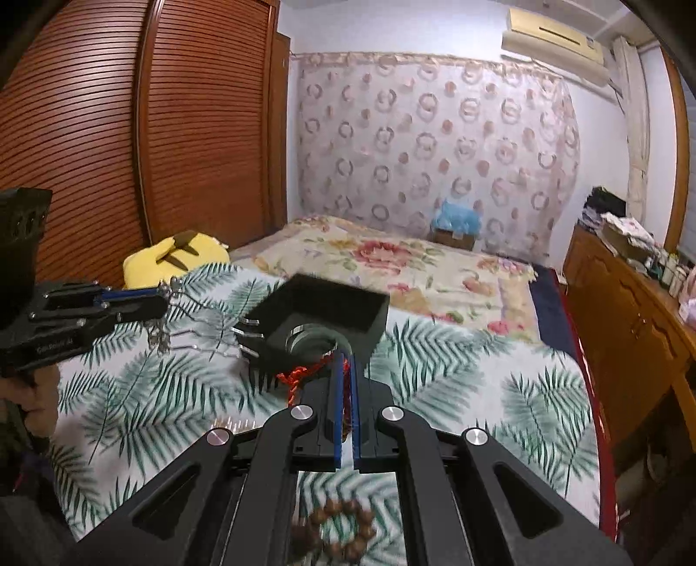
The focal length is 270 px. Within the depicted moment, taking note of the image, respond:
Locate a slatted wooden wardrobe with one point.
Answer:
(87, 143)

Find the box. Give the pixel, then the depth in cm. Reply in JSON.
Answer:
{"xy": [374, 322], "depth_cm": 26.0}

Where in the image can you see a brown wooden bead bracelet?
(343, 529)

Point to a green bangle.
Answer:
[311, 337]

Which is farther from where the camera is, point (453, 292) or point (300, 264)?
point (300, 264)

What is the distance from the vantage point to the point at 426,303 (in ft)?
2.92

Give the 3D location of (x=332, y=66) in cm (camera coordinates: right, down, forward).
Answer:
(-11.3, -185.5, 160.0)

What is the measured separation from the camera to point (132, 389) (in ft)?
0.73

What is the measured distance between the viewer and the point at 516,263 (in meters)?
1.20

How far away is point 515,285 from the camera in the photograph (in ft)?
3.39

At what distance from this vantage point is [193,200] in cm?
91.0

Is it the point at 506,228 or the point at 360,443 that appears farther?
the point at 506,228

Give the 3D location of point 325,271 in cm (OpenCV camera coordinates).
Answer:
(-8.4, -8.8, 105.7)

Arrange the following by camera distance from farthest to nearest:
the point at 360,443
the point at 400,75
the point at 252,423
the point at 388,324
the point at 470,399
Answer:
the point at 400,75 → the point at 388,324 → the point at 470,399 → the point at 252,423 → the point at 360,443

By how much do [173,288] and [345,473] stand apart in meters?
0.20

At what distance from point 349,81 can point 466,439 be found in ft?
7.66

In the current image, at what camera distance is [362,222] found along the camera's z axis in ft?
7.25

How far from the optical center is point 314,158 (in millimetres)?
2078

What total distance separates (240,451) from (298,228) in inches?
54.92

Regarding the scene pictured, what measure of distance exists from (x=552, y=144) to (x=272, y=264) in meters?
2.03

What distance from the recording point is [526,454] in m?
0.18
